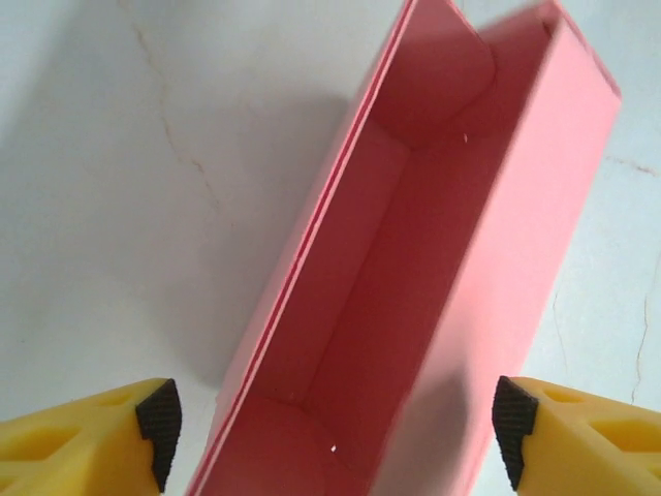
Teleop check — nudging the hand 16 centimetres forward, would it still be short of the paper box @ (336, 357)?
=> nope
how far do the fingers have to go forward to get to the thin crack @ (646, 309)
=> ~13.5 centimetres
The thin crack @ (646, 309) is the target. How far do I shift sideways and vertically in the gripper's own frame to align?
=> 18.8 centimetres right / 6.7 centimetres down
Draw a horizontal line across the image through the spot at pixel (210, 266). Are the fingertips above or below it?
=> below
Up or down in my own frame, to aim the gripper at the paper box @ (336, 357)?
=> down
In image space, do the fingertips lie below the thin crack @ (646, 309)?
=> yep
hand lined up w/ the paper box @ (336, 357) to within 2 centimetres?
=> nope
